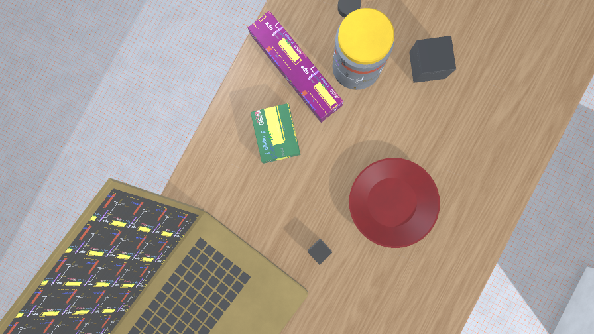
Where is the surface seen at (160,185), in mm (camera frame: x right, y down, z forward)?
(-560, 78, 1628)

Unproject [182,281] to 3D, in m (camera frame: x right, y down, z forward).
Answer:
(-0.197, 0.197, 0.681)

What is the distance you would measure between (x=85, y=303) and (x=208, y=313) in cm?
19.0

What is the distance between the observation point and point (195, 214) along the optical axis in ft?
2.200

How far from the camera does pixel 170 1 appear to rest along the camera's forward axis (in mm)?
1676

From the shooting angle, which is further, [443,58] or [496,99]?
[496,99]

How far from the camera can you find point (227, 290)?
0.677 meters

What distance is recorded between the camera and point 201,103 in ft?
5.383

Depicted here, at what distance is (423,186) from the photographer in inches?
26.33

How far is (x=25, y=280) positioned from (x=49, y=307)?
137.3 centimetres

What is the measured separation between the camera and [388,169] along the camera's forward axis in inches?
26.58

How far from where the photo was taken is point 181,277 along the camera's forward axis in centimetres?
68.3

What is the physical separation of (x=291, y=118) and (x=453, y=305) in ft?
1.368

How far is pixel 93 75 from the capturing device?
167.4 cm

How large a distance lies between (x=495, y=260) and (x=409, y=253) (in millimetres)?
144

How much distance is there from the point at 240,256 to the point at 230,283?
0.158 feet

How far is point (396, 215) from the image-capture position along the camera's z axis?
678mm

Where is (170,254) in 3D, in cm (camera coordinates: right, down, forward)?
(-21.7, 14.9, 67.9)

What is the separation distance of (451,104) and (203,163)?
1.466 ft
